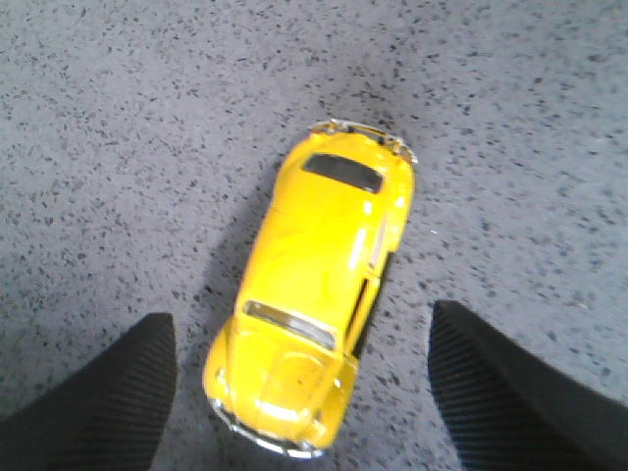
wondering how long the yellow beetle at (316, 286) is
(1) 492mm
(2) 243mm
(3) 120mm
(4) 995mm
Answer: (3)
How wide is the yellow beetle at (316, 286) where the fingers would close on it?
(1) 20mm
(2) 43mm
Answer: (2)
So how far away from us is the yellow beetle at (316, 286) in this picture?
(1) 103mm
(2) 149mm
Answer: (2)
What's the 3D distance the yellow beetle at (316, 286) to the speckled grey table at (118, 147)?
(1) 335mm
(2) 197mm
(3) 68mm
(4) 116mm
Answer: (4)
